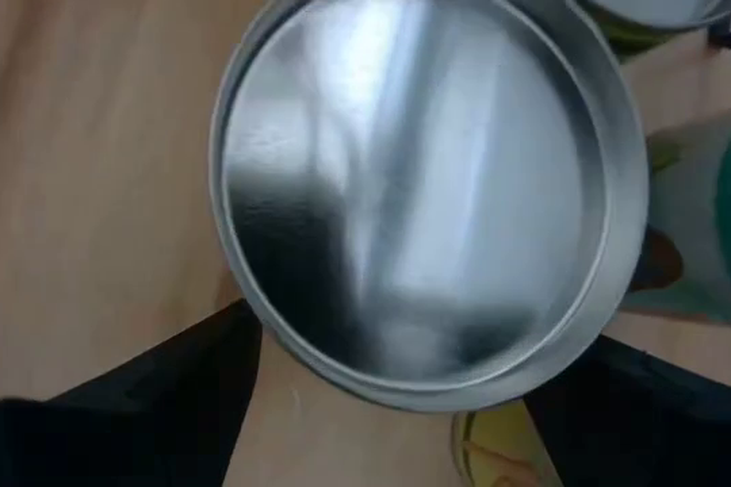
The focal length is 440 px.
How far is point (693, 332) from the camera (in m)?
0.199
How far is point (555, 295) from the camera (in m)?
0.079
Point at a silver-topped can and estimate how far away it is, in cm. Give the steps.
Location: (424, 203)
Edge pixels: (213, 206), (647, 206)
Size in the image = 647 - 213 = 434 px
Physical size ≈ 7.5 cm
Distance = focal length * physical size / size in the image = 440 * 7.5 / 434 = 7.6 cm
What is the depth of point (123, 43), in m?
0.142
